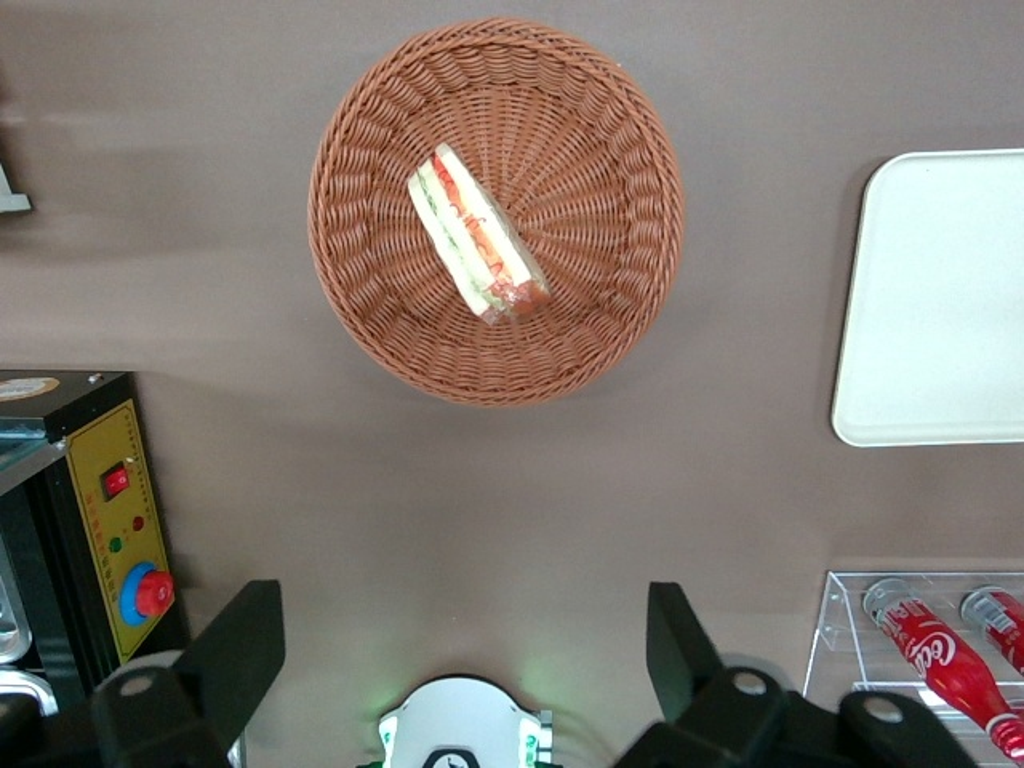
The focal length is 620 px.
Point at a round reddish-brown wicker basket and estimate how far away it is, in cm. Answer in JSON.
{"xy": [592, 306], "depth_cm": 54.5}
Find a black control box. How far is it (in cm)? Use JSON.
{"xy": [96, 528], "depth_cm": 52.9}
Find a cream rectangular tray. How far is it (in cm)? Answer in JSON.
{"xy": [943, 306], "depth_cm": 55.6}
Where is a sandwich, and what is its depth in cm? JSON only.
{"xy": [479, 234], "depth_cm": 44.5}
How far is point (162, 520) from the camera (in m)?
0.641
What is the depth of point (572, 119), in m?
0.496
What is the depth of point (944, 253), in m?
0.539
